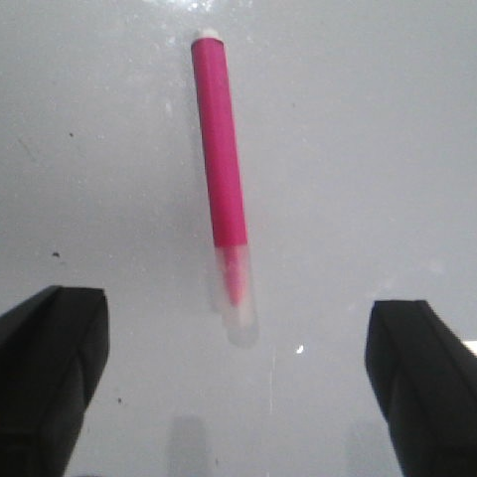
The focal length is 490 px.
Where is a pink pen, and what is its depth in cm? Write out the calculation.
Position in the image: (209, 54)
Endpoints: (207, 29), (238, 327)
Span in the image = √((238 - 207)² + (327 - 29)²) = 300 px
True span ≈ 13.9 cm
Depth = focal length · true span / span in the image = 490 · 13.9 / 300 = 22.7 cm
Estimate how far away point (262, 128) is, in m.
0.227
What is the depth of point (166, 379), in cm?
22.0
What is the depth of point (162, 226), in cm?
22.4
